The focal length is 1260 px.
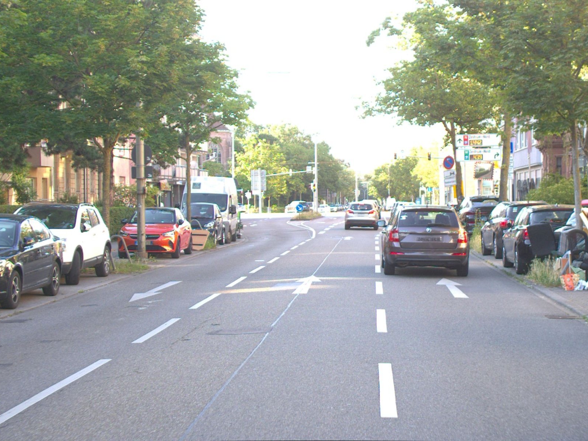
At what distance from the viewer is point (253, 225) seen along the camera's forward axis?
2352 inches

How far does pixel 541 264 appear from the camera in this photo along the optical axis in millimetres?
25785

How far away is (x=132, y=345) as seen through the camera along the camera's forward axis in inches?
559

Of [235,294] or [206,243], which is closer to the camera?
[235,294]

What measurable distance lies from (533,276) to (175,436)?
61.4 ft

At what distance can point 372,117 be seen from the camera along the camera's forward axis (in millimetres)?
55789

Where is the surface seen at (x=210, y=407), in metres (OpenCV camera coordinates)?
(-0.62, 1.37, 9.30)

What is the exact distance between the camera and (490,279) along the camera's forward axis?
83.3 feet

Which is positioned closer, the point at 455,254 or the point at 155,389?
the point at 155,389

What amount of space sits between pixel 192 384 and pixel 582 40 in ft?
47.9

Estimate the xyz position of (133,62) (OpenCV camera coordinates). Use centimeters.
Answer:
(-351, -342, 2752)

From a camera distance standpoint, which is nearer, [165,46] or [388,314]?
[388,314]

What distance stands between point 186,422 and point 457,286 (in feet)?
47.6

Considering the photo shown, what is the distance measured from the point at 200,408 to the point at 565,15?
1494 centimetres

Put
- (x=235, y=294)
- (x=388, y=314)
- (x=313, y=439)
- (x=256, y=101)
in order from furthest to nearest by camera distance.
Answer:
(x=256, y=101) → (x=235, y=294) → (x=388, y=314) → (x=313, y=439)

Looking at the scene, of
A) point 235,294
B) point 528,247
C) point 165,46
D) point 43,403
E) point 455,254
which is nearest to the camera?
point 43,403

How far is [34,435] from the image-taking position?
333 inches

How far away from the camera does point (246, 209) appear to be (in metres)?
49.6

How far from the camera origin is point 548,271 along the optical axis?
23732 mm

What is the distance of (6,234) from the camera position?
2223 cm

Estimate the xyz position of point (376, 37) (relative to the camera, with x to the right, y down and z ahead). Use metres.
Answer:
(2.45, -5.40, 37.44)

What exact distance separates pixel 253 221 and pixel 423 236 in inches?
1403

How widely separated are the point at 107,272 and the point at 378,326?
14060 mm
